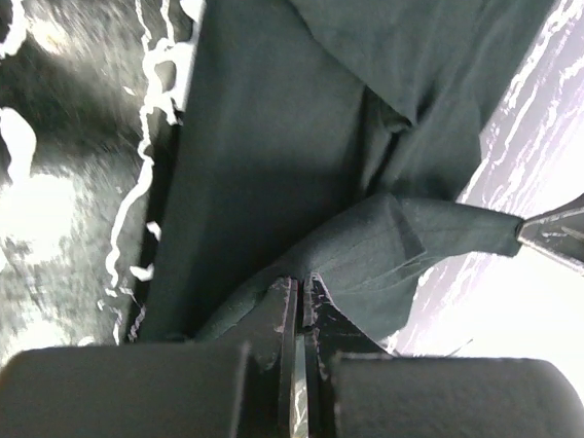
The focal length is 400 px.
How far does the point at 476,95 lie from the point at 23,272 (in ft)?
0.972

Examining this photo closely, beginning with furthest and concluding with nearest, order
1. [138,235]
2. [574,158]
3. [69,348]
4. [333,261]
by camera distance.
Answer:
[574,158], [333,261], [138,235], [69,348]

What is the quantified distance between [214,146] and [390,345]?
381mm

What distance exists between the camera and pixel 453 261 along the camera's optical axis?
1.542 ft

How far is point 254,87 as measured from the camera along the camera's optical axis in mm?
172

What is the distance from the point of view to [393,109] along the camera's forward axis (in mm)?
235

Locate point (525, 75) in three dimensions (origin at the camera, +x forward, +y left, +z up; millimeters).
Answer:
(345, -206, 127)

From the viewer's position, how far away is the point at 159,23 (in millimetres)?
139

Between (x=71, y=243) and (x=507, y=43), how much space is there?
301 millimetres

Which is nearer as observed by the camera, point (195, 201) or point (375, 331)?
point (195, 201)

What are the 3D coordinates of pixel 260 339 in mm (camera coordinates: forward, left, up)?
(82, 6, -25)

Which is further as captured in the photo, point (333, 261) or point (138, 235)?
point (333, 261)

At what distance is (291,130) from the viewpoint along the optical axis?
0.656 feet

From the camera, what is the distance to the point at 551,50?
0.353m

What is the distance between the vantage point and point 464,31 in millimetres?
242

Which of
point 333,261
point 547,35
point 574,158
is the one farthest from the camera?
point 574,158

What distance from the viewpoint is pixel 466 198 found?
399mm

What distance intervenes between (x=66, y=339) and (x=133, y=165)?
86 mm

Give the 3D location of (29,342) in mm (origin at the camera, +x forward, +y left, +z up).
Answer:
(169, 110, -52)

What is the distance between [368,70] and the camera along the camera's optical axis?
209 mm

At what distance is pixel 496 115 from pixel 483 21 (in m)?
0.120

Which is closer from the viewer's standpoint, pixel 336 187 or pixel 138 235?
pixel 138 235

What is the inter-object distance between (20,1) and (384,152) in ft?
0.649
